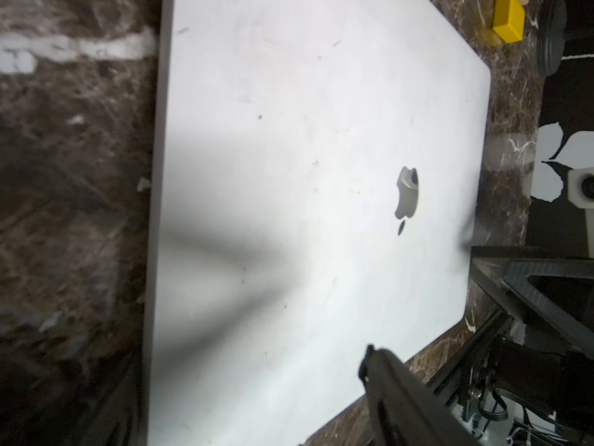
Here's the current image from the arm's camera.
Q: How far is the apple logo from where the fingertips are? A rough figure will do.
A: 5 inches
